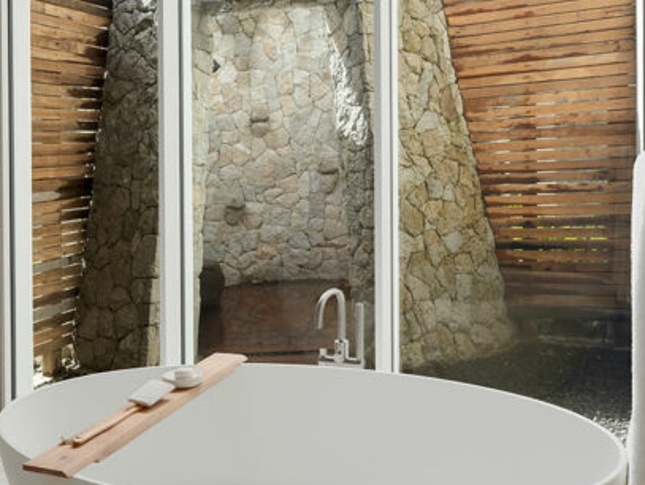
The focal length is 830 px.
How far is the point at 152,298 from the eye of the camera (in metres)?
3.84

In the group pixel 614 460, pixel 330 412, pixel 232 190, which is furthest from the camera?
pixel 232 190

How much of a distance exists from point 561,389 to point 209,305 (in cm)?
153

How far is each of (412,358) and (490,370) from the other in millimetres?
310

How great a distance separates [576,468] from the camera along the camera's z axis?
7.84ft

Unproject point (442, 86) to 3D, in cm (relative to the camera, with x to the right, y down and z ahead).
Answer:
(46, -60, 322)

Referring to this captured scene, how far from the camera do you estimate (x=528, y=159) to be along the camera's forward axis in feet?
10.1

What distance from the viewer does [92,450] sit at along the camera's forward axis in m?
2.21

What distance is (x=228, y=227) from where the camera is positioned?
364 centimetres

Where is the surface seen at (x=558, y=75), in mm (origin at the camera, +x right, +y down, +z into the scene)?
(849, -605, 3042)

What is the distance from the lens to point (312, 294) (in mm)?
3452

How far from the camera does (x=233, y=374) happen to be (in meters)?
3.05

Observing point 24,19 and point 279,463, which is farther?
point 24,19

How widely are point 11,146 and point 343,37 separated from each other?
1.87m

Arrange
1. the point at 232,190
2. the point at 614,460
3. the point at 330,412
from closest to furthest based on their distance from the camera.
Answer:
the point at 614,460 → the point at 330,412 → the point at 232,190

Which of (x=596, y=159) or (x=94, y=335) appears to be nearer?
(x=596, y=159)

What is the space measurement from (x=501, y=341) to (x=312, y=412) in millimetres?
773

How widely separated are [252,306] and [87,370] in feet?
3.40

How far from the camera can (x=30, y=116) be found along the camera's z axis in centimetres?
416

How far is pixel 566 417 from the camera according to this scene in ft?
8.12

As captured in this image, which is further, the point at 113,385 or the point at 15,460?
the point at 113,385

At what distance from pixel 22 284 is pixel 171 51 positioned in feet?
4.87

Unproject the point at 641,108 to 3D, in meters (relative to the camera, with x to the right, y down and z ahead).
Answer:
(1.09, -0.46, 2.92)
